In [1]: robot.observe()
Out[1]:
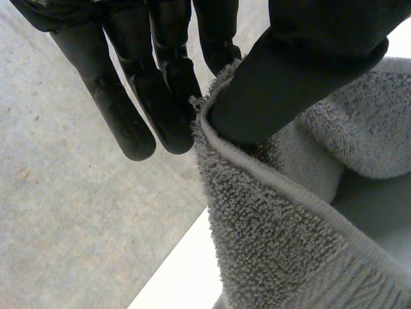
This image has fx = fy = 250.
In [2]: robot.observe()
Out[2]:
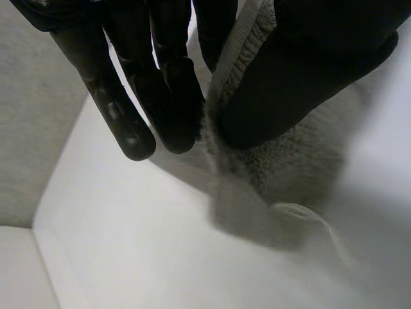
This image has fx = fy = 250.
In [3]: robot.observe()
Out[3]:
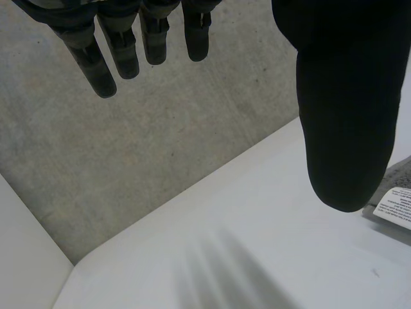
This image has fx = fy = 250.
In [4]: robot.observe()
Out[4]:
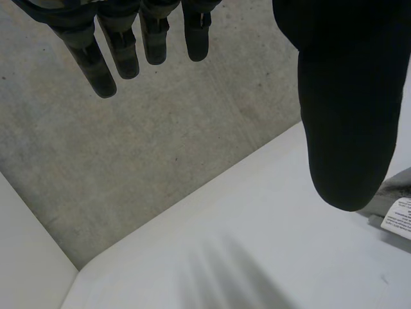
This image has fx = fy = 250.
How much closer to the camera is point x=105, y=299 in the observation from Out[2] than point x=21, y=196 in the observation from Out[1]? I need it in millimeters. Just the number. 244
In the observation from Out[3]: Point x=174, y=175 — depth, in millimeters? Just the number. 677
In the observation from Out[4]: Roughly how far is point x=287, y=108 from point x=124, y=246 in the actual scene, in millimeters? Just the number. 572
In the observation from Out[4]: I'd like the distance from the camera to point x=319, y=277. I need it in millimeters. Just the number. 226
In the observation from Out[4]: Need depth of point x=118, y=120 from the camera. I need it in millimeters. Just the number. 633
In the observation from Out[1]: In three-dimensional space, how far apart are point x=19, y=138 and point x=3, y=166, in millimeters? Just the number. 72
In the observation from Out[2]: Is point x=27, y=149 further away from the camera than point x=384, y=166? yes
